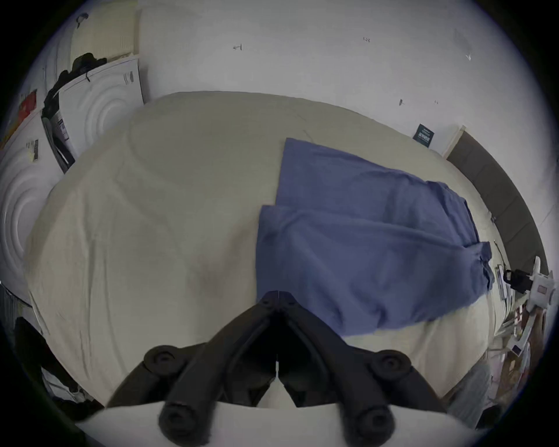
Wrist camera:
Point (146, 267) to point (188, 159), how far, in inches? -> 7.9
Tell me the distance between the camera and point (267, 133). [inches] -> 13.3
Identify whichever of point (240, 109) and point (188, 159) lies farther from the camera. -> point (240, 109)
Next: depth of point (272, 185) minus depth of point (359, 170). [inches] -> -2.1
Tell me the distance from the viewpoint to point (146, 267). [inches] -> 5.7
